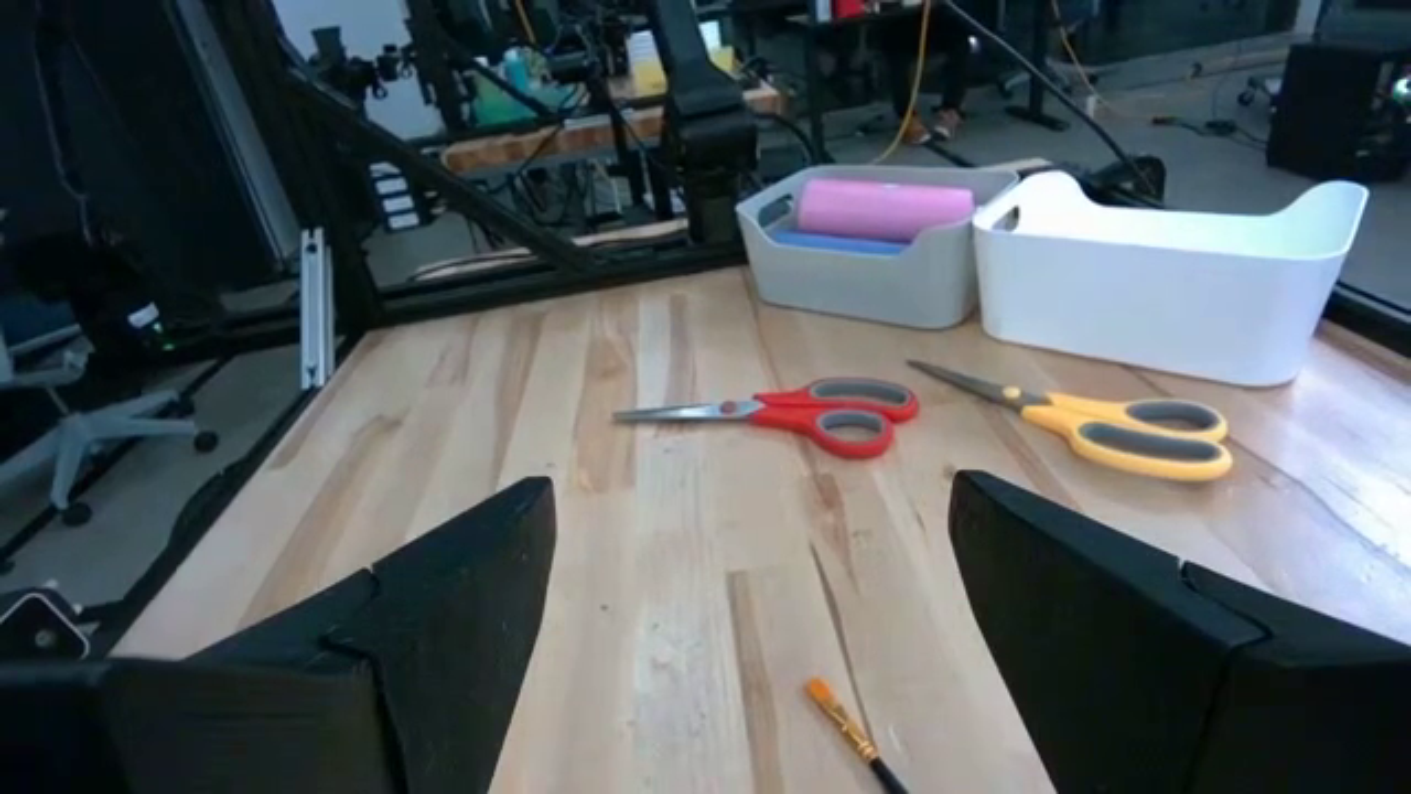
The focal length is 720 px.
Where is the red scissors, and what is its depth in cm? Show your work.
Position in the image: (841, 404)
Edges: (616, 417), (911, 417)
Size in the image = 911 - 616 = 295 px
True size: about 19.1 cm
Depth = focal length * true size / size in the image = 720 * 19.1 / 295 = 46.6 cm
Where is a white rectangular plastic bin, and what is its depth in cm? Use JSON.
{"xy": [1182, 294], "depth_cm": 39.8}
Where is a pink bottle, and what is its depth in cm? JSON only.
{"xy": [874, 210], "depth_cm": 58.0}
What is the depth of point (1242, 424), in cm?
37.9
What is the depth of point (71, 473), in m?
2.252
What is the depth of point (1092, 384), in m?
0.431
